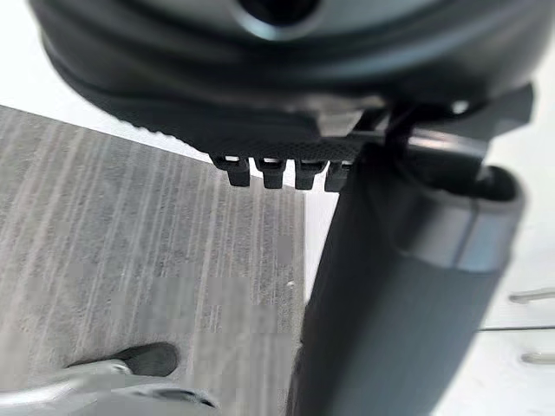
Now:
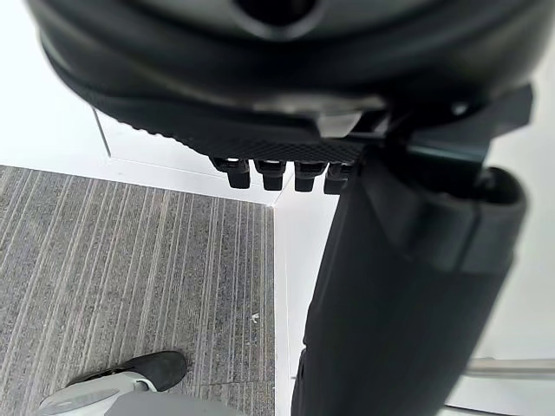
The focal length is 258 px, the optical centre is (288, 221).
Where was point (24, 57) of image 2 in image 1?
hidden
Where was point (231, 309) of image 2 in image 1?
[272, 275]
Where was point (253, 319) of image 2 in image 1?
[289, 285]
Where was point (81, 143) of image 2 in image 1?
hidden
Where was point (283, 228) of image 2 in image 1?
[317, 211]
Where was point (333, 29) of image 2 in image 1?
on the gripper
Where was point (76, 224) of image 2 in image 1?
[144, 189]
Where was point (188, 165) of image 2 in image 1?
hidden
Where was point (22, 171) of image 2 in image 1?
[92, 134]
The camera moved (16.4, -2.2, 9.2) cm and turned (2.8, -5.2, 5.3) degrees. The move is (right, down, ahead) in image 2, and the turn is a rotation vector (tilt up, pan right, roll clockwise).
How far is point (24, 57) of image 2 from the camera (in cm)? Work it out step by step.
Match in image 1: hidden, so can't triangulate
Depth by eye ~ 34.8 cm
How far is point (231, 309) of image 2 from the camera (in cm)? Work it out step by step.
Match in image 1: (272, 275)
Lens distortion: small
Corrected for the turn = (272, 275) rotated by (-2.8, 5.2, -5.3) degrees = (301, 288)
Shift in x = 301 - 231 = 70 px
Pixels from centre = 301 - 288 = 13 px
Depth = (focal length * move right - pixels from centre * move ahead) / shift = (258 * 16.4 - 13 * 9.2) / 70 = (4231.2 - 119.6) / 70 = 4111.6 / 70 = 58.7 cm
